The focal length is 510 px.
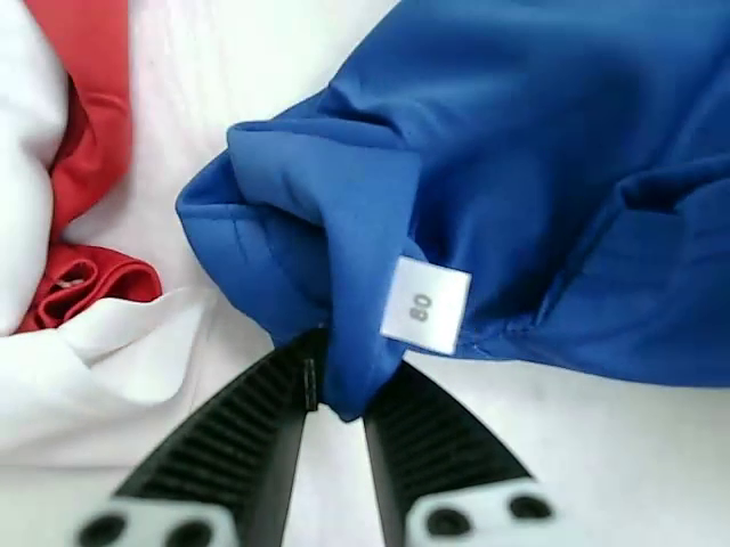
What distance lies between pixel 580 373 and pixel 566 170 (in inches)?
2.27

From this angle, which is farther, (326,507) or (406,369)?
(326,507)

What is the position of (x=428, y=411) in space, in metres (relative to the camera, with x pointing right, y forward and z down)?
(0.013, 0.104, 0.028)

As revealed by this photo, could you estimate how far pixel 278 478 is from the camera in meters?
0.095

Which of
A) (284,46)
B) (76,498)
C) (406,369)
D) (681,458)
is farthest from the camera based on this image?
(76,498)

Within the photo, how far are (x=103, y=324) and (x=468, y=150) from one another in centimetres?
11.4

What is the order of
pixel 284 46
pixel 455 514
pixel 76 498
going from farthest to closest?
pixel 76 498
pixel 284 46
pixel 455 514

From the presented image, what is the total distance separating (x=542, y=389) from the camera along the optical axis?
0.494ft

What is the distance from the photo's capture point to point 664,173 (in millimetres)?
130

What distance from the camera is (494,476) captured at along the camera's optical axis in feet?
0.276

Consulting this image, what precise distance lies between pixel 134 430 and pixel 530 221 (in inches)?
5.65

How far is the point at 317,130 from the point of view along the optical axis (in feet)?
0.452

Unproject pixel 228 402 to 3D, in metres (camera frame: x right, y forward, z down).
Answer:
(-0.027, 0.102, 0.026)

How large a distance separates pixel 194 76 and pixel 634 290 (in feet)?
0.491

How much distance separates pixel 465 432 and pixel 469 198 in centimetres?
6.6

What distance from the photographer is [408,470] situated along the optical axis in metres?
0.090

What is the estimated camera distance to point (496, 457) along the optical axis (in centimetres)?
8.8

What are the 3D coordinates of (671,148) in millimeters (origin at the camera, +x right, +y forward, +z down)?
(77, 130, -32)

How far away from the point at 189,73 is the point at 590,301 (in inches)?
5.66

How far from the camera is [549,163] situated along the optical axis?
0.136m

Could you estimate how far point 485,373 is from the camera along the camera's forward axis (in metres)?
0.154

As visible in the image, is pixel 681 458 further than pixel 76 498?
No

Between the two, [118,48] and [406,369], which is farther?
[118,48]
